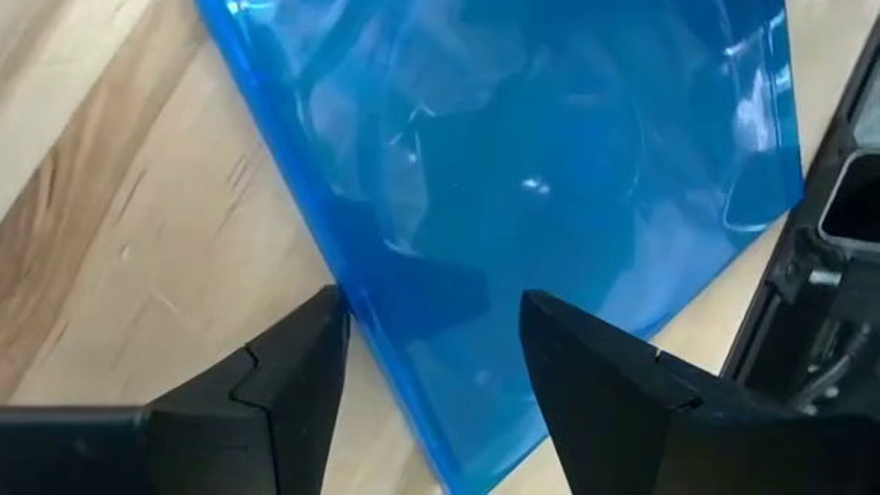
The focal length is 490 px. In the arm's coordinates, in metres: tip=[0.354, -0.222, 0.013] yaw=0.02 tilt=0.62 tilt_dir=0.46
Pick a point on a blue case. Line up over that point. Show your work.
Blue case: at (523, 109)
Going straight down, the gripper lands at: (430, 308)
Offset right in the picture ≈ 0.023 m
Offset up in the picture ≈ 0.047 m
Picture right, in the arm's axes = (cos(yaw), sin(yaw)) = (cos(0.02), sin(0.02)) = (1.000, 0.020)
Picture up, in the arm's axes = (-sin(yaw), cos(yaw)) = (-0.020, 1.000)
Move = offset right × picture right + offset up × picture up = 0.023 × (1.000, 0.020) + 0.047 × (-0.020, 1.000) = (0.022, 0.047) m
New position = tip + move = (0.354, -0.222) + (0.022, 0.047) = (0.376, -0.175) m
Length of the move = √(0.022² + 0.047²) = 0.052 m
Lined up already (within 0.02 m)? 0.052 ≥ 0.02, so no
